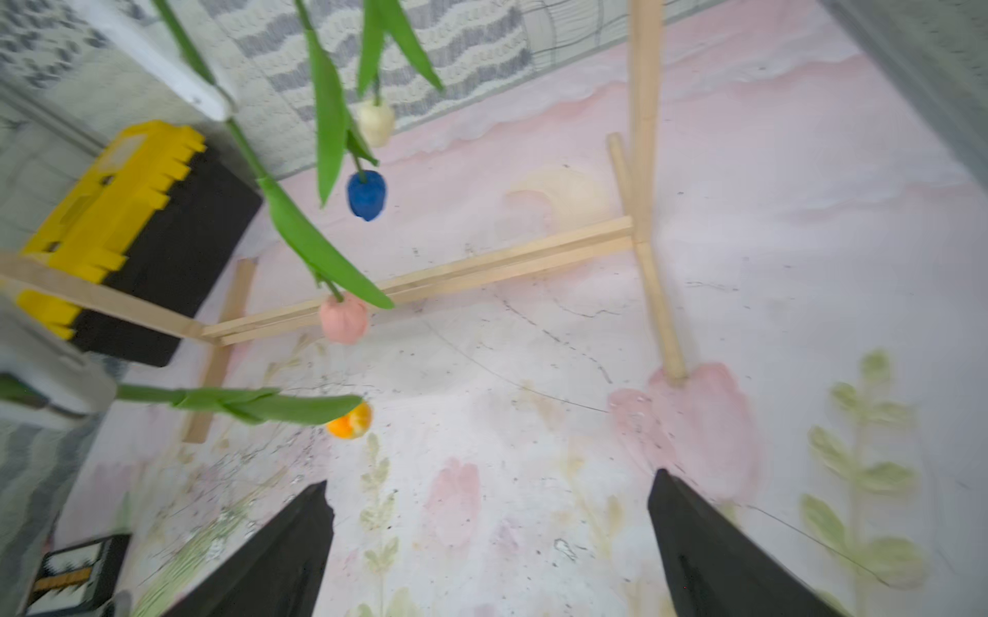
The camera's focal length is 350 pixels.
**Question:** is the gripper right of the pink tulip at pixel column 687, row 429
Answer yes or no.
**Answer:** No

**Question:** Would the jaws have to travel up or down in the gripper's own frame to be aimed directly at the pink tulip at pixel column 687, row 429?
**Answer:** Down

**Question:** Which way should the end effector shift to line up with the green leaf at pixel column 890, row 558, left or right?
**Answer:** Right

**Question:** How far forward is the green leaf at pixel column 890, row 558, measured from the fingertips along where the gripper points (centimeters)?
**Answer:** 6.2 centimeters

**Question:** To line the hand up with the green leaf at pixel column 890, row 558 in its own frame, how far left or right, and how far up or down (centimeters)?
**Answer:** Right: 24.3 centimeters, down: 13.6 centimeters

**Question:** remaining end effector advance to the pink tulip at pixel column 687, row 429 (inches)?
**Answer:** 5.6 inches

